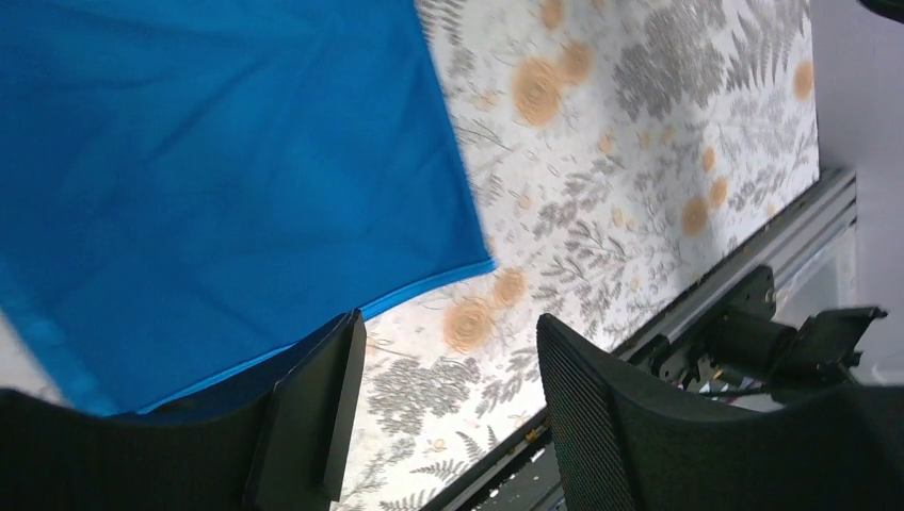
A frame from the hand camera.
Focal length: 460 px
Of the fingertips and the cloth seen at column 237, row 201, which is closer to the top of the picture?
The cloth seen at column 237, row 201.
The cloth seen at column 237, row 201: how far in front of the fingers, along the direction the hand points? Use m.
Roughly 0.095 metres.
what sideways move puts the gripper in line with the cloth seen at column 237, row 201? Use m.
Left by 0.111 metres.
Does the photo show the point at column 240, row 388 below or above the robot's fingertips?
Below.
